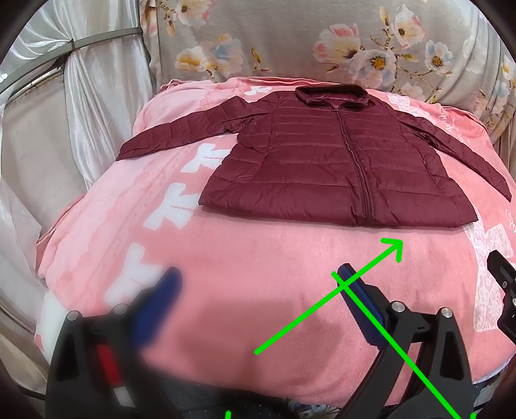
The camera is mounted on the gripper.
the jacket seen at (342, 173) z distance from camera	29 cm.
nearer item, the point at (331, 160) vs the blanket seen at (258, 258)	The blanket seen at (258, 258).
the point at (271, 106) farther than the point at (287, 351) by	39 cm.
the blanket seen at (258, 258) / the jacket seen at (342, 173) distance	19 cm.
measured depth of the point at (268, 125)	47 cm.
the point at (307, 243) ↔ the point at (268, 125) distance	34 cm.
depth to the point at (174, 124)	55 cm.
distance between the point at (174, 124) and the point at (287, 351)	65 cm.
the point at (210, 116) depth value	55 cm.
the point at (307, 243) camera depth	25 cm.
